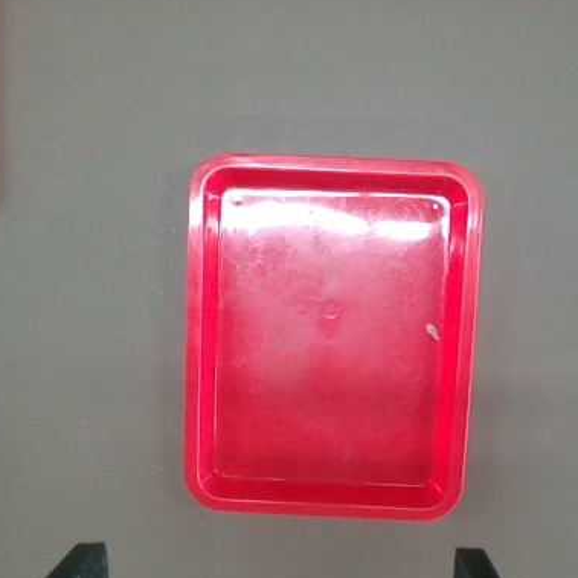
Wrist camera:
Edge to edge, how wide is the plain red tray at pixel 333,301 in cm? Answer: 26.4 centimetres
